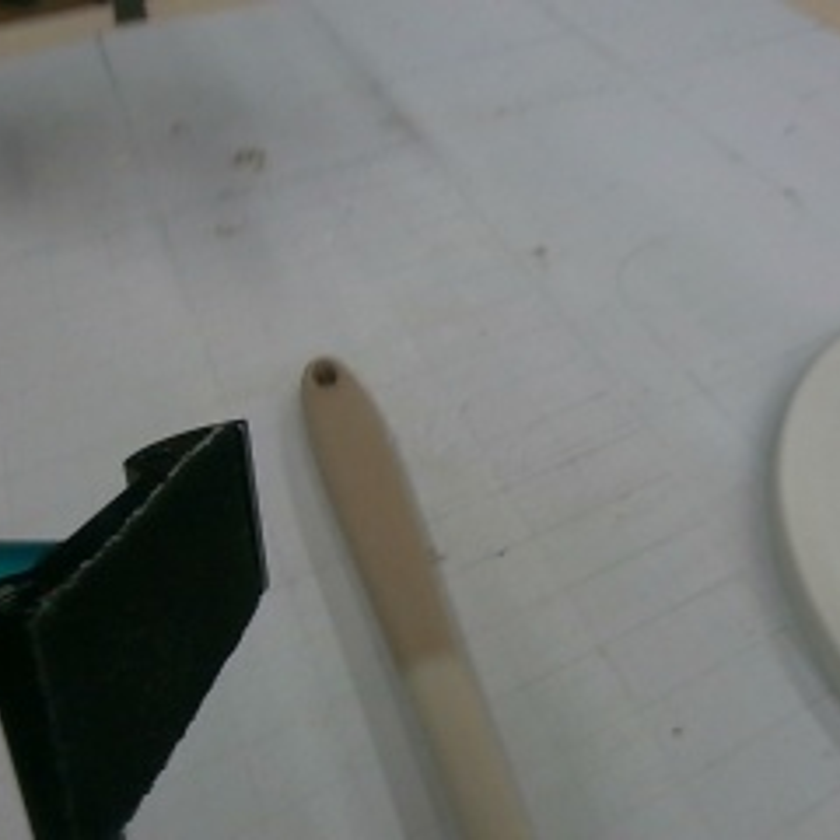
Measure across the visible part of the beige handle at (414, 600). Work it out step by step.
Physical size ≈ 1.7 cm
Endpoints: (378, 615), (440, 591)
Size in the image = √((440 − 378)² + (615 − 591)²) = 66 px
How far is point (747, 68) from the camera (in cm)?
41.7
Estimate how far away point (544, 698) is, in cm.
20.0
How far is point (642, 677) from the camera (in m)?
0.203
